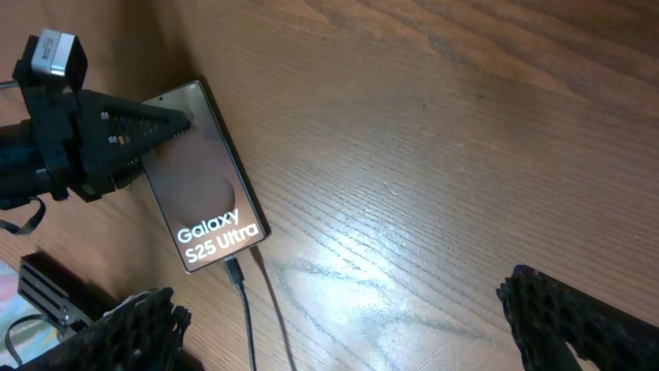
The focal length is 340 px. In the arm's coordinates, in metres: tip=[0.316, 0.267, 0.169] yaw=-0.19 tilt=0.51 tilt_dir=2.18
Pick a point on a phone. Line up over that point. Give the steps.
Phone: pixel (211, 211)
Where the gripper would land: (412, 211)
Error right in the image: about -0.178 m
Error up in the image: about -0.009 m
Image right, in the arm's axes = (cos(yaw), sin(yaw)) = (cos(-0.19), sin(-0.19)) = (0.982, -0.189)
Image up, in the arm's axes = (-sin(yaw), cos(yaw)) = (0.189, 0.982)
Move = error right * image right + error up * image up = -0.178 * (0.982, -0.189) + (-0.009) * (0.189, 0.982) = (-0.176, 0.025) m
Target = tip + move = (0.316, 0.267) + (-0.176, 0.025) = (0.140, 0.292) m
Length of the move = sqrt((-0.176)^2 + 0.025^2) = 0.178 m
Lined up to begin with (within 0.02 m)? 0.178 >= 0.02, so no
